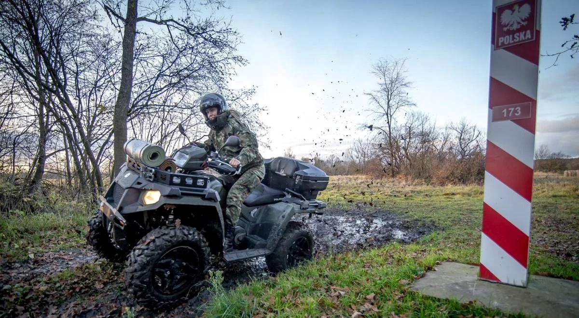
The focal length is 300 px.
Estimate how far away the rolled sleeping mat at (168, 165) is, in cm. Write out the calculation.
Endpoints: (163, 161), (175, 172)
Actual size ≈ 16.9 cm
Size in pixels = sqrt((175 - 163)^2 + (172 - 161)^2) = 16 px
Depth = focal length * actual size / size in pixels = 300 * 16.9 / 16 = 316.9 cm
